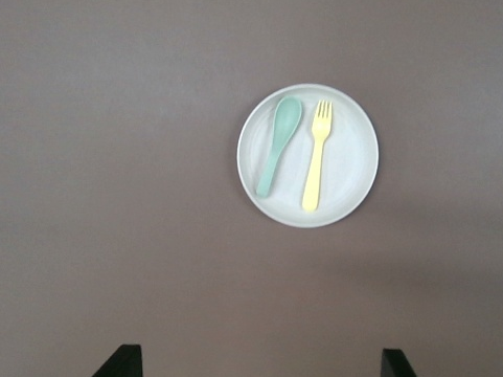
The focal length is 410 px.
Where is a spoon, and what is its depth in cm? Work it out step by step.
Position in the image: (290, 108)
Edge pixels: (268, 194), (292, 96)
Apparent size = √((292 − 268)² + (194 − 96)²) = 101 px
Physical size ≈ 14.3 cm
Distance from the camera = focal length × physical size ÷ apparent size = 410 × 14.3 ÷ 101 = 58.0 cm
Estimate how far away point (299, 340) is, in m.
0.641
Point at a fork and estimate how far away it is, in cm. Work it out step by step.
Position in the image: (324, 109)
Edge pixels: (310, 211), (324, 101)
Apparent size = √((324 − 310)² + (211 − 101)²) = 111 px
Physical size ≈ 15.9 cm
Distance from the camera = focal length × physical size ÷ apparent size = 410 × 15.9 ÷ 111 = 58.7 cm
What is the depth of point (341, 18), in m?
0.564
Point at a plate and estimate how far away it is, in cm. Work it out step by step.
Position in the image: (350, 148)
Edge pixels: (307, 84), (307, 227)
Apparent size = 227 − 84 = 143 px
Physical size ≈ 20.6 cm
Distance from the camera = focal length × physical size ÷ apparent size = 410 × 20.6 ÷ 143 = 59.1 cm
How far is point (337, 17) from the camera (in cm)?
56.4
